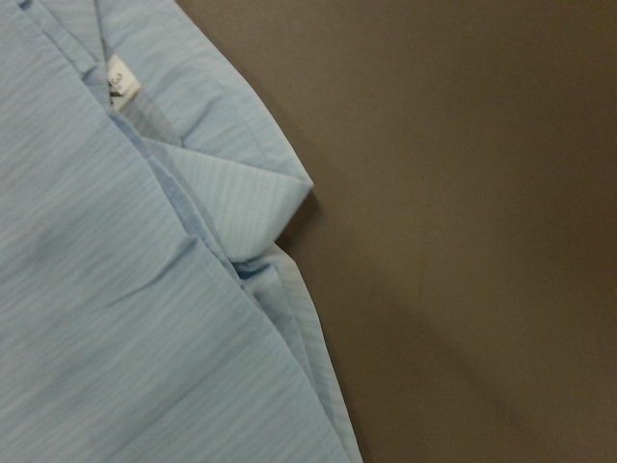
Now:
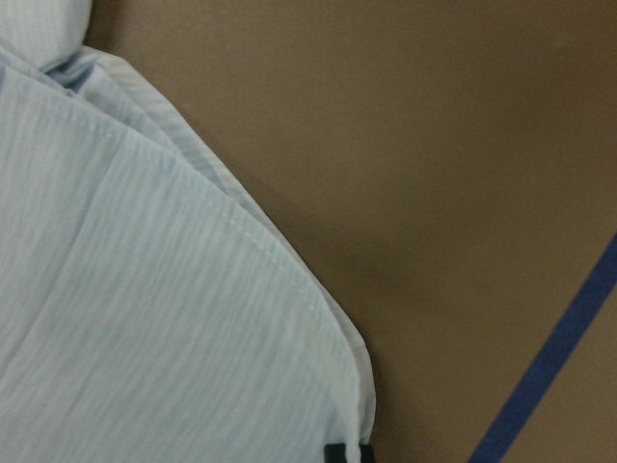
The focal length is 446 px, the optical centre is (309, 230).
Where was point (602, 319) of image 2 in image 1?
out of view
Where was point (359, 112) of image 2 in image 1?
[525, 365]
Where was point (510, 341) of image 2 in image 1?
out of view
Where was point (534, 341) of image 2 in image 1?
out of view
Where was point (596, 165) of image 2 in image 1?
out of view
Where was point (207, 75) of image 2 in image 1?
[403, 285]
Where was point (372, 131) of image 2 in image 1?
[532, 386]
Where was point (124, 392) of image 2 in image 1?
out of view
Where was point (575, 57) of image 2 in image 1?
out of view
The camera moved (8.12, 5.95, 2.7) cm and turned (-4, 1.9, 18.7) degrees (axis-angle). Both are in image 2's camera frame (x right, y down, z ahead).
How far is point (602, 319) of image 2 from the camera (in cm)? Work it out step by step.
Same point in image 1: out of view, so can't triangulate
Depth: about 16.6 cm
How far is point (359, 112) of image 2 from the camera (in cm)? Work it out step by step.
Same point in image 1: (525, 365)
Lens distortion: small
Without the rotation = (525, 365) rotated by (4, -1.9, -18.7) degrees = (530, 259)
Shift in x = 530 - 359 = 171 px
Pixels from centre = 530 - 309 = 221 px
Depth = (focal length * move right - pixels from centre * move ahead) / shift = (446 * 8.12 - 221 * 2.7) / 171 = (3621.52 - 596.7) / 171 = 3024.82 / 171 = 17.7 cm
